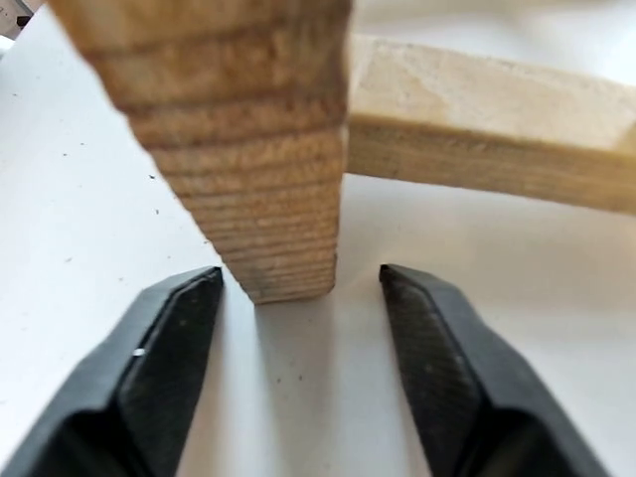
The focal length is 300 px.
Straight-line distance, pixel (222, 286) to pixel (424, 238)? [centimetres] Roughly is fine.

about 7 cm

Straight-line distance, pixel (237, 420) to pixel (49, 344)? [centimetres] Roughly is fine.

about 7 cm

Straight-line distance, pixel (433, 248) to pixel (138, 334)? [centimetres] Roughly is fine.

about 9 cm

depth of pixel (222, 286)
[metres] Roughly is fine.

about 0.10 m

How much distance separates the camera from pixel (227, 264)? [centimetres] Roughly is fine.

about 7 cm

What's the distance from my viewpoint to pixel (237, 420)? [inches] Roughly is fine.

about 3 in

